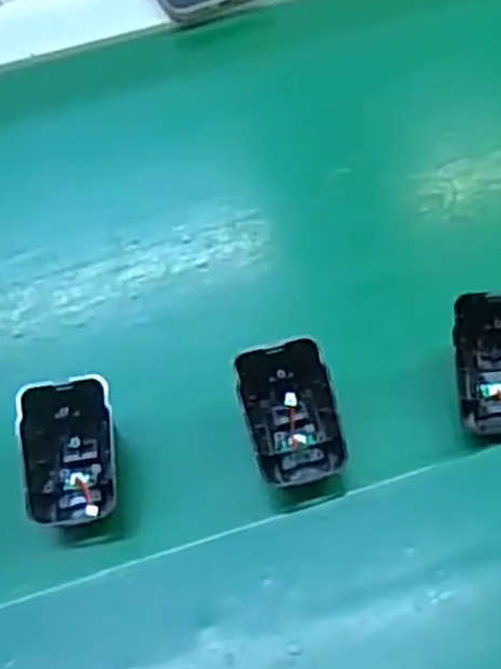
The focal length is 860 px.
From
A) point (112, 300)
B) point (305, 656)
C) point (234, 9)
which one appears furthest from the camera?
point (234, 9)

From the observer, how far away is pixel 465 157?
0.984 m

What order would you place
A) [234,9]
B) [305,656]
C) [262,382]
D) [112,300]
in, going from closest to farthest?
[305,656] → [262,382] → [112,300] → [234,9]

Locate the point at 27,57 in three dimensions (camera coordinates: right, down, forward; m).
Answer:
(-0.155, -0.193, 0.657)

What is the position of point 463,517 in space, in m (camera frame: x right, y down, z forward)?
(0.100, 0.086, 0.393)

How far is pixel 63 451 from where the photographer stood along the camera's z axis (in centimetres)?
43.0

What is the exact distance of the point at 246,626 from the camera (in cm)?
37.5

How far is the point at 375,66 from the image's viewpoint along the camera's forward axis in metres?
0.922

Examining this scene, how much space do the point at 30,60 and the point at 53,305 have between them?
0.227 metres

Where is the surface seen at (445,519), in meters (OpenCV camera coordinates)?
(0.091, 0.087, 0.392)

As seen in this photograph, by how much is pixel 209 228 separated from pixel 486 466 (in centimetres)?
22.3

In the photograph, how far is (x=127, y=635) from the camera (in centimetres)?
38.2

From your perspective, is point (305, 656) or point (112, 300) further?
point (112, 300)

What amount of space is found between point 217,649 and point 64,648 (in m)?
0.071

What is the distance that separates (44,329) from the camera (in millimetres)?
504

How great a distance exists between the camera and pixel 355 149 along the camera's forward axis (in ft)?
3.148

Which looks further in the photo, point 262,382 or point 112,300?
point 112,300

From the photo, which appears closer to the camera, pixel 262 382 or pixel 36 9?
pixel 262 382

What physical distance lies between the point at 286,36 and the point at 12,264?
0.458m

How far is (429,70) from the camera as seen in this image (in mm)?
941

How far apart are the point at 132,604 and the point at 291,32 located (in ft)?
2.125

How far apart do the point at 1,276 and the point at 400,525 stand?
28.6 cm

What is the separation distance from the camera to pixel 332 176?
0.960 metres
